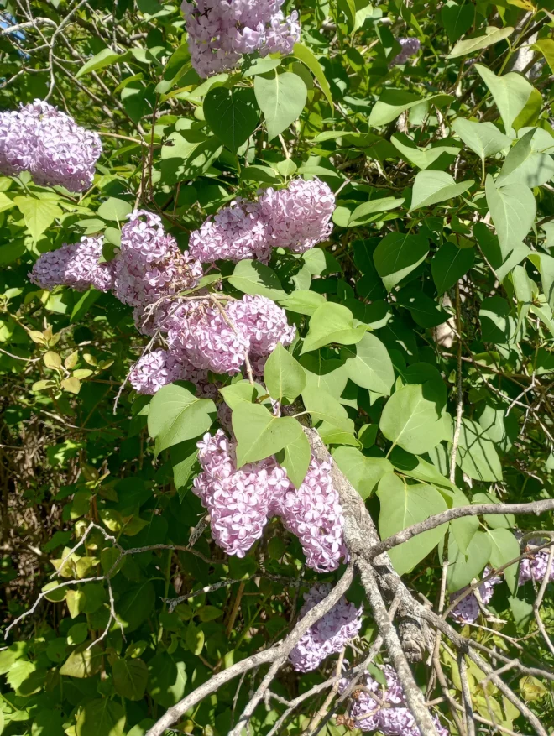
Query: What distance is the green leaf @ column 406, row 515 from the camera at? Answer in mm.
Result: 658 mm
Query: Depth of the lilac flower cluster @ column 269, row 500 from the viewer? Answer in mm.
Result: 600 mm
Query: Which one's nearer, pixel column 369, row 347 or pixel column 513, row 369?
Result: pixel column 369, row 347
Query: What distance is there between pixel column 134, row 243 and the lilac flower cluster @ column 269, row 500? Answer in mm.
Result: 267 mm
